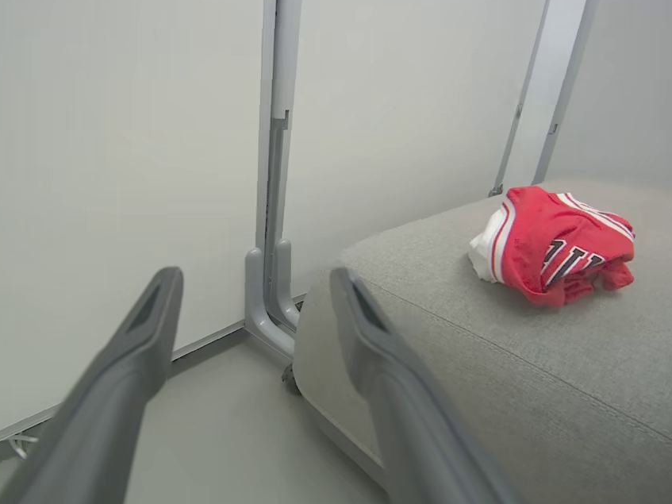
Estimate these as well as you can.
* **deeper object, point column 286, row 148 vs point column 453, row 233:** point column 286, row 148
* **est. distance point column 410, row 92 to point column 453, row 233:** 514 millimetres
* **point column 449, row 27 z-depth:** 991 millimetres
* **point column 495, row 287 distance to camera:** 461 millimetres
* **point column 410, row 92 vs point column 86, row 331 nearer camera:** point column 86, row 331
